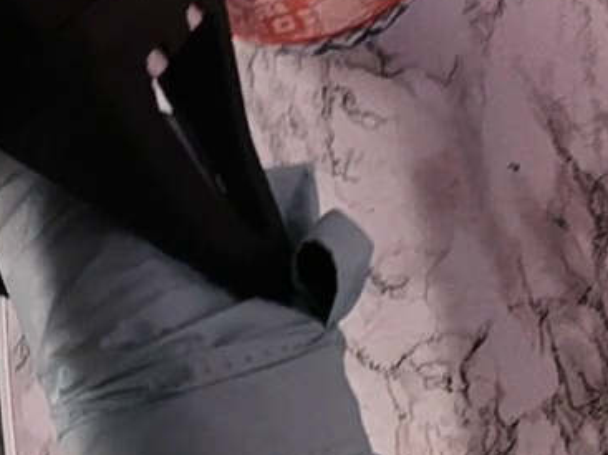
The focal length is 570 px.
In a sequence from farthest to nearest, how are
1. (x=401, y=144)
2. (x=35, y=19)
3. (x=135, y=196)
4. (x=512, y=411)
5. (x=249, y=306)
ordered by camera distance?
(x=401, y=144)
(x=512, y=411)
(x=249, y=306)
(x=135, y=196)
(x=35, y=19)

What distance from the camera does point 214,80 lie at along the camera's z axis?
119 mm

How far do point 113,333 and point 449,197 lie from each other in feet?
0.62

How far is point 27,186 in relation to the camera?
0.08m

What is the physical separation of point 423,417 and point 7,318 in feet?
0.76

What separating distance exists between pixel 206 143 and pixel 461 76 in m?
0.17

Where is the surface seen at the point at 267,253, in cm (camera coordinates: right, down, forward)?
(-0.7, 0.5, 11.1)

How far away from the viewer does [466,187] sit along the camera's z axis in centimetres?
24.7

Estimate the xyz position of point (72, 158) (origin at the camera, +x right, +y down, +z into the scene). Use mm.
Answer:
(-32, -10, 75)

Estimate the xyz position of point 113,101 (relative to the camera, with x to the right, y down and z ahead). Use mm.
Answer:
(-25, -17, 73)

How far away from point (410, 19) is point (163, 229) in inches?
8.77

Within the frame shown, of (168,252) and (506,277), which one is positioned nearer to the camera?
(168,252)

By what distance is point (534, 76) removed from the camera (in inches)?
9.83

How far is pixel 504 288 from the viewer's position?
23.3 cm

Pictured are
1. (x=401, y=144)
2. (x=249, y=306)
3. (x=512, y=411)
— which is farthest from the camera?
(x=401, y=144)

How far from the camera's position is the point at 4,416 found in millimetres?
283

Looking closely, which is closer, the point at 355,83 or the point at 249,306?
the point at 249,306

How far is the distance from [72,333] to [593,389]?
0.21 m

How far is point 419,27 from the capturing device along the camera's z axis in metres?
0.27

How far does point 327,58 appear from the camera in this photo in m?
0.28

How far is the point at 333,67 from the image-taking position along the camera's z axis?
276mm

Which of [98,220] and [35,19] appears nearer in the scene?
[35,19]

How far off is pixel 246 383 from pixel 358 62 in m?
0.21
